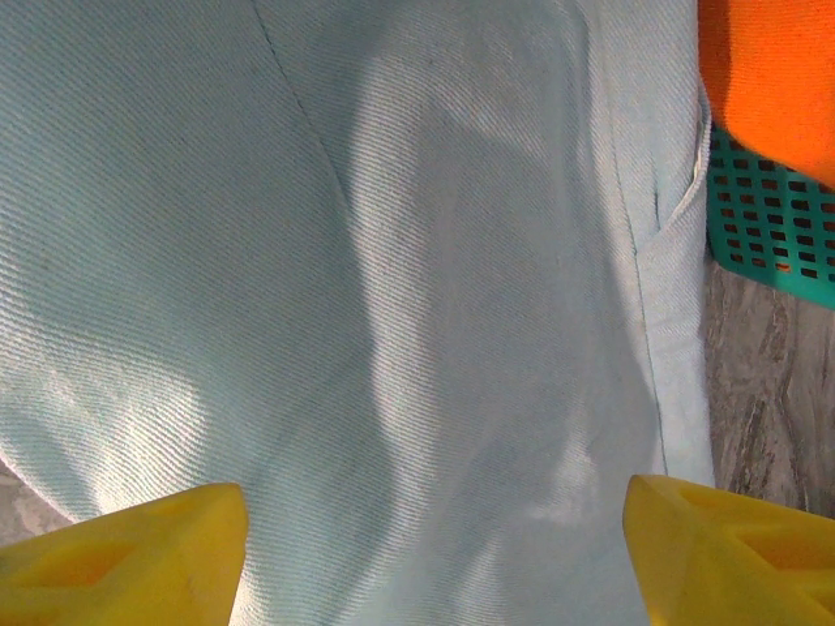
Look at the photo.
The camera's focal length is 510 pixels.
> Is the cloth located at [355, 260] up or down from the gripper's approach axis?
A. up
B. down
A. up
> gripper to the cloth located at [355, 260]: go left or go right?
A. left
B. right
A. left
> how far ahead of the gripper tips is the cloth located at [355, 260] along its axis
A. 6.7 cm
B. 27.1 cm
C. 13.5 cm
A. 6.7 cm
